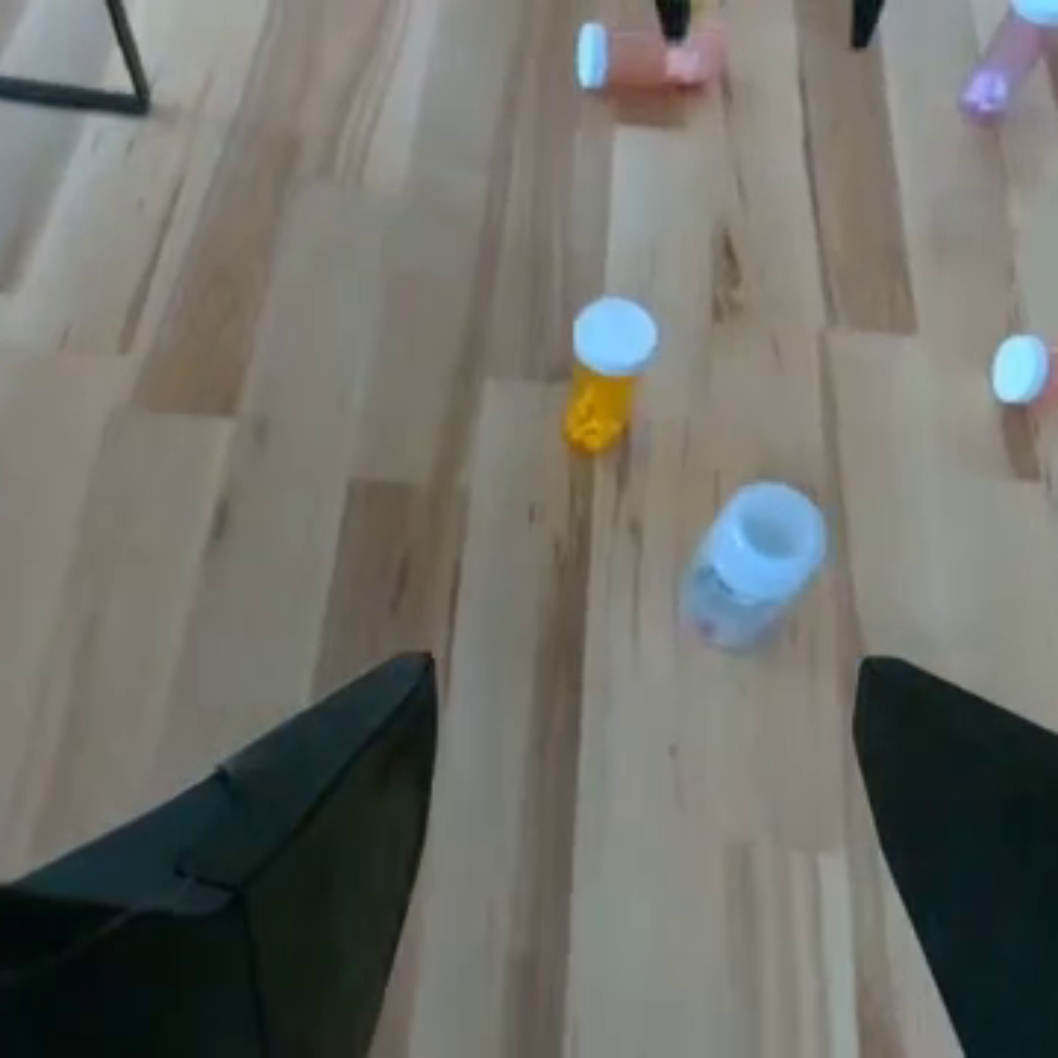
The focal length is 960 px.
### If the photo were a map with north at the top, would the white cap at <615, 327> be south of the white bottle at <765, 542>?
no

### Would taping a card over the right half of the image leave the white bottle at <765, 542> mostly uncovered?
no

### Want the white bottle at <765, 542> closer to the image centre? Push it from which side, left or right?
right

